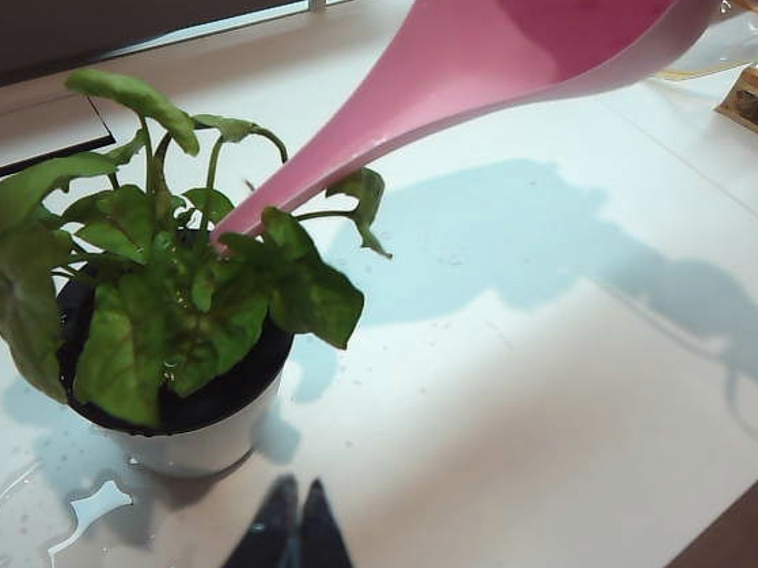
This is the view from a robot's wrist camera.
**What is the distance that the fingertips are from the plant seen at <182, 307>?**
18.2 cm

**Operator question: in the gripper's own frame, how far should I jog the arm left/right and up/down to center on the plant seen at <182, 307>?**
left by 6.9 cm / down by 6.8 cm

